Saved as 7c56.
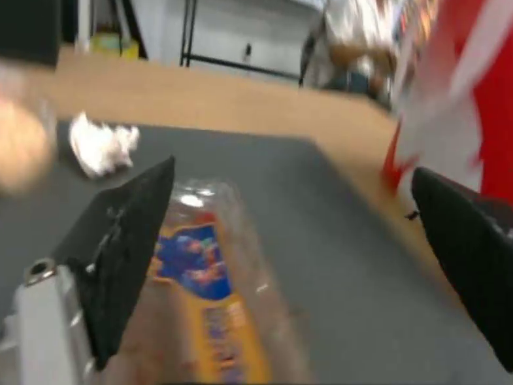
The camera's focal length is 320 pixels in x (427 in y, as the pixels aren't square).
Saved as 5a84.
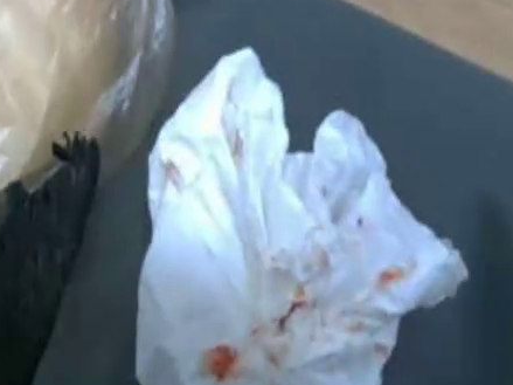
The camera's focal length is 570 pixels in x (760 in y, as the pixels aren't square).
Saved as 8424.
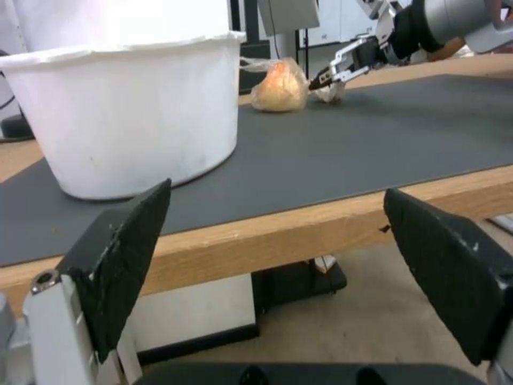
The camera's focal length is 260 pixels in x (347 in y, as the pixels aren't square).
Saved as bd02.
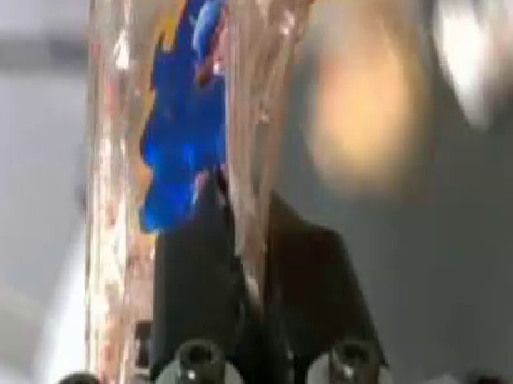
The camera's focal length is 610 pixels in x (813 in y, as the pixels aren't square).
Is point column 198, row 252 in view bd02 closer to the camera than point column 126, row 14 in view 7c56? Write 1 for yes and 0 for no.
1
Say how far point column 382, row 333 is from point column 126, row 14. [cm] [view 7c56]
233.5 centimeters
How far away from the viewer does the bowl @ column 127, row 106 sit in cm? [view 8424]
18.9 centimeters
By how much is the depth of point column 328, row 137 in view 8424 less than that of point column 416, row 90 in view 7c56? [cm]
7.4 centimeters
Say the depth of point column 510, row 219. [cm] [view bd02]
32.1 centimeters
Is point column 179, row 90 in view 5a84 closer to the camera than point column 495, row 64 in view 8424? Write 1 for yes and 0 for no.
1
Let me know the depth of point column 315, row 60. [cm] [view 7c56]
218.6 centimeters
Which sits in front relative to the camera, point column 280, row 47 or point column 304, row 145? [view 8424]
point column 304, row 145
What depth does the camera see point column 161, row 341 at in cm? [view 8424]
107.8 centimeters
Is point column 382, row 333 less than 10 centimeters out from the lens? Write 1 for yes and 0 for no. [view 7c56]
0
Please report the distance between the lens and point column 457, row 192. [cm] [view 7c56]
9.8 centimeters
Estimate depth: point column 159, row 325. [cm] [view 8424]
105.7 centimeters
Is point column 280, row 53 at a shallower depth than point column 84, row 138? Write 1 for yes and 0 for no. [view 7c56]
0
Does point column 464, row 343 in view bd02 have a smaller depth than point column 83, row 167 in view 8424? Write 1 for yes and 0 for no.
0
